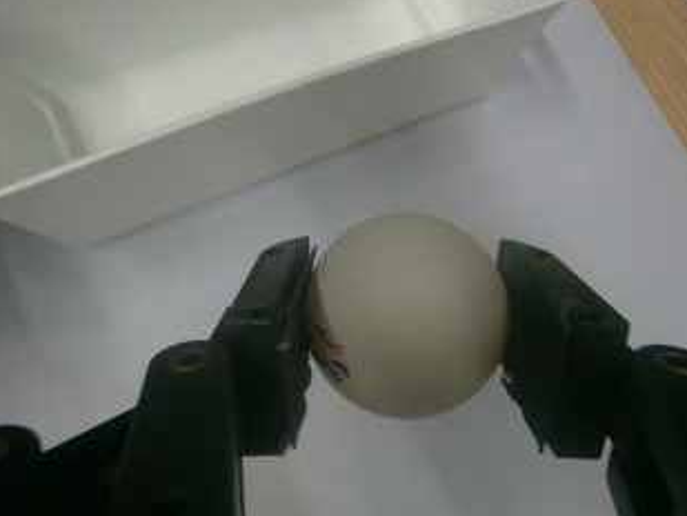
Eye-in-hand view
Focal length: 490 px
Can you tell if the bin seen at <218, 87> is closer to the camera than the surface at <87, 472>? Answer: No
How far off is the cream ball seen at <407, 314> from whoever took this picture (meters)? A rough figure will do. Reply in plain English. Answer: Measured from the camera, the cream ball seen at <407, 314> is 0.08 m away.
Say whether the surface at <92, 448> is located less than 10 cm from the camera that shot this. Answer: Yes
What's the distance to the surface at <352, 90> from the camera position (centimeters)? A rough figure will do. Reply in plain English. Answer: The range from the camera to the surface at <352, 90> is 21 cm.
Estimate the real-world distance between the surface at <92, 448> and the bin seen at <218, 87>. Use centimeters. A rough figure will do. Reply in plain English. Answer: The straight-line distance between the surface at <92, 448> and the bin seen at <218, 87> is 25 cm.
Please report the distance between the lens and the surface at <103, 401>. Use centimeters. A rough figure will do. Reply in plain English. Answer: Along the camera's viewing axis, the surface at <103, 401> is 24 cm out.
